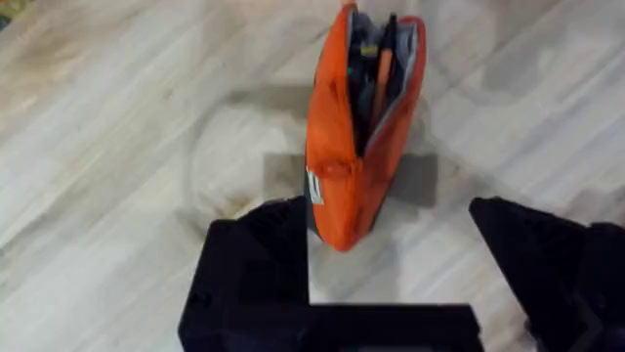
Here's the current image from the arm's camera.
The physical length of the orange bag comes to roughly 22.5 centimeters.
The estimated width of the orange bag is 9.3 centimeters.
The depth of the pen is 33.6 centimeters.
